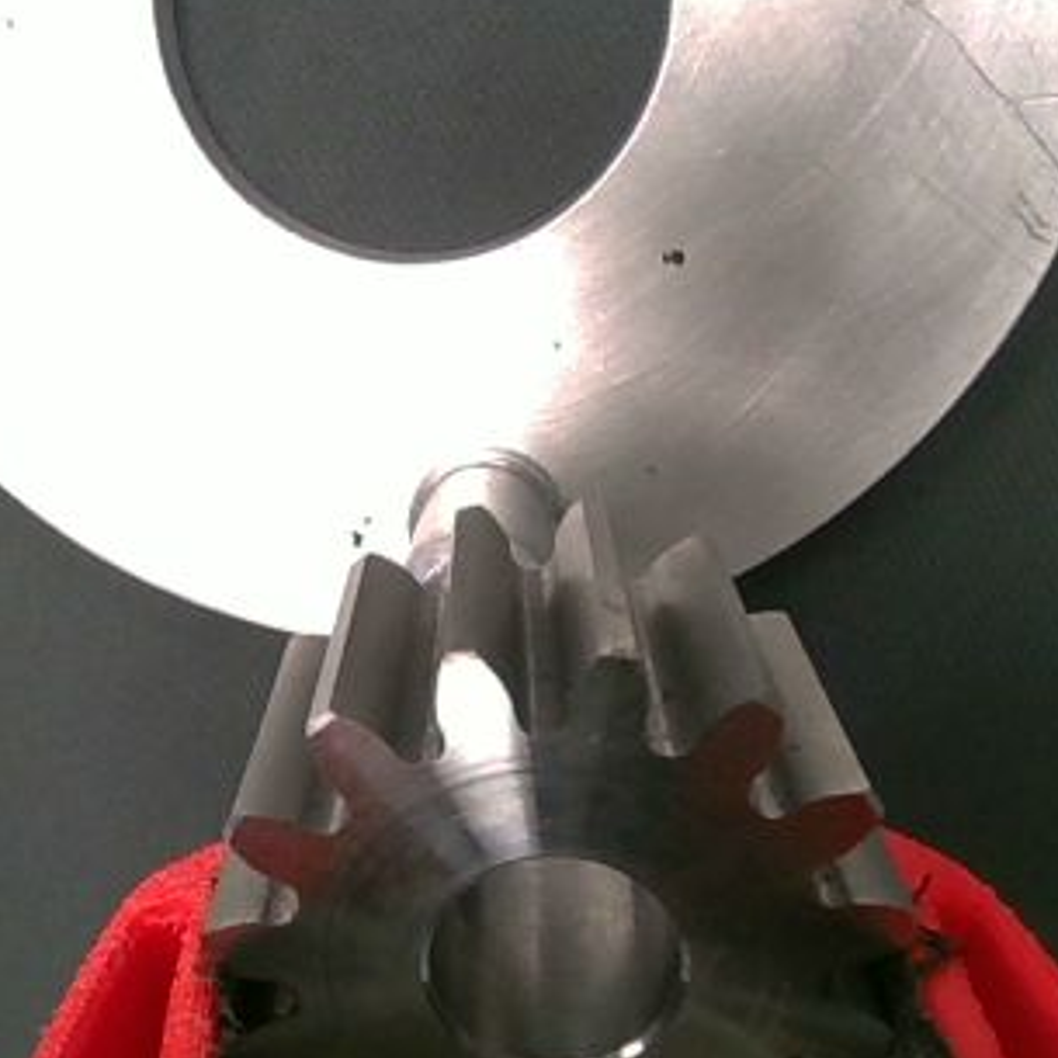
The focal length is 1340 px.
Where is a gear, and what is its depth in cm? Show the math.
Location: (563, 910)
Endpoints: (243, 1014), (837, 728)
Apparent span = sqrt((837 - 243)**2 + (1014 - 728)**2) = 659 px
Physical span ~ 4.0 cm
Depth = focal length * physical span / apparent span = 1340 * 4.0 / 659 = 8.1 cm
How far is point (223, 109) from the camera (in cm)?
13.7
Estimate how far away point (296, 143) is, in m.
0.14
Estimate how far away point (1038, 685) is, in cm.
15.1
